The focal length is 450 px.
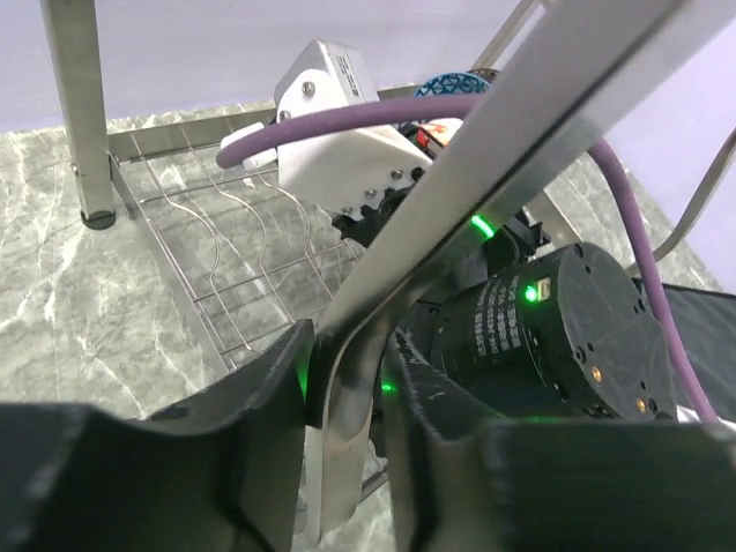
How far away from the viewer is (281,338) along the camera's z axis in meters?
0.125

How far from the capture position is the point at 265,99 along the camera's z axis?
0.472 metres

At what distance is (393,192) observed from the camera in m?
0.226

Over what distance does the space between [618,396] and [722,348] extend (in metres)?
0.613

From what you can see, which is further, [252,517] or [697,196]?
[697,196]

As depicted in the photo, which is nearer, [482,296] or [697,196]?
[482,296]

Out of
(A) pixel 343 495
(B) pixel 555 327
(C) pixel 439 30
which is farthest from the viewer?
(C) pixel 439 30

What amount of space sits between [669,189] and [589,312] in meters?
0.719

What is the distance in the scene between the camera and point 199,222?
379mm

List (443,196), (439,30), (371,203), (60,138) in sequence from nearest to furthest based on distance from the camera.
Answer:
(443,196)
(371,203)
(60,138)
(439,30)

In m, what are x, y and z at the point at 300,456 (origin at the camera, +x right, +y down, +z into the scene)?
(-0.017, 0.047, 0.117)

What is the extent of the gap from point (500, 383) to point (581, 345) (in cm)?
2.8

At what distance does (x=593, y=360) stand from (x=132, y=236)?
33.9 cm

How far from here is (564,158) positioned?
0.069 m

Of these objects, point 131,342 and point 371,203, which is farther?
point 131,342

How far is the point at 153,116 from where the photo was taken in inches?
16.12

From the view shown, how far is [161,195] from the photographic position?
37.6 centimetres

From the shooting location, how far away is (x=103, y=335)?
0.311 m

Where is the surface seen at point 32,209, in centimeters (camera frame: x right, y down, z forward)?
(-24.8, -4.9, 33.0)

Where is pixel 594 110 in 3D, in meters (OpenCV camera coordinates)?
(0.031, -0.022, 0.061)

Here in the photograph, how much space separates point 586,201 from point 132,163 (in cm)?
56.1

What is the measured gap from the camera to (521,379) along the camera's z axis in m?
0.136

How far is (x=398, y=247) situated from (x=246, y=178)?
35.6 cm
